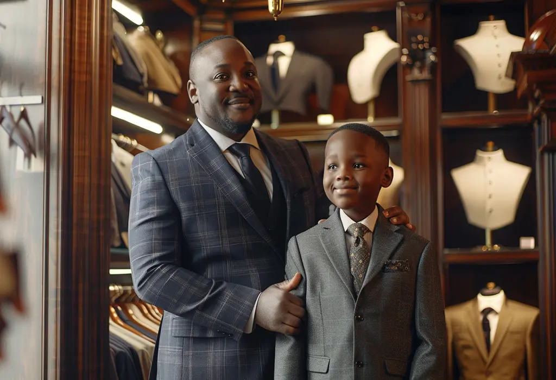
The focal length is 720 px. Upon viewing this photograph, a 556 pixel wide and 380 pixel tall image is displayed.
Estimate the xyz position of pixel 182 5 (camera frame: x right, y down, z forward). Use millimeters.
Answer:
(-516, -993, 3879)

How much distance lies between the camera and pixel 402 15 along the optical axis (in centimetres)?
389

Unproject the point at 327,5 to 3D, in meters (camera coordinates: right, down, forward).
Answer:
(0.28, -1.05, 4.11)

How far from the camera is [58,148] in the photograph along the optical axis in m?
2.28

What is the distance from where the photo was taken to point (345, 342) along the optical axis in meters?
1.58

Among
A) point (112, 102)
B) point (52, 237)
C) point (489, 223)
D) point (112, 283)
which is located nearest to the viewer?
point (52, 237)

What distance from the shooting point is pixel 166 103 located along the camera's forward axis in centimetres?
387

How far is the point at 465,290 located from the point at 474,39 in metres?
1.42

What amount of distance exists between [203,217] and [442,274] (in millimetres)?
2413

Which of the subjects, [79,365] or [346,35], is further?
[346,35]

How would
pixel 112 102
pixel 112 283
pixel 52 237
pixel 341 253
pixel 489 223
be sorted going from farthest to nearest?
pixel 489 223 → pixel 112 283 → pixel 112 102 → pixel 52 237 → pixel 341 253

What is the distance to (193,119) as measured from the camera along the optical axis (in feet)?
12.3

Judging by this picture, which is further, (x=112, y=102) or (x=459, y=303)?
(x=459, y=303)

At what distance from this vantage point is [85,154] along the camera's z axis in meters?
2.35

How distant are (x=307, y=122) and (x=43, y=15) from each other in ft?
7.45

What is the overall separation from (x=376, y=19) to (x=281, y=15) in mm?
574

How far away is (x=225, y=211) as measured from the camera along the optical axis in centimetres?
180

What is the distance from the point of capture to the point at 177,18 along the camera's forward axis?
4012 millimetres

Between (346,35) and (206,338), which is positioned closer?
(206,338)

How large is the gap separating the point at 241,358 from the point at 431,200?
7.63ft

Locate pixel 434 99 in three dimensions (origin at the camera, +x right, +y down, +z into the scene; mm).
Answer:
(858, -495, 3947)

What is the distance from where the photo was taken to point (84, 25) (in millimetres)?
2373

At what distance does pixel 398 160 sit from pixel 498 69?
2.42 ft
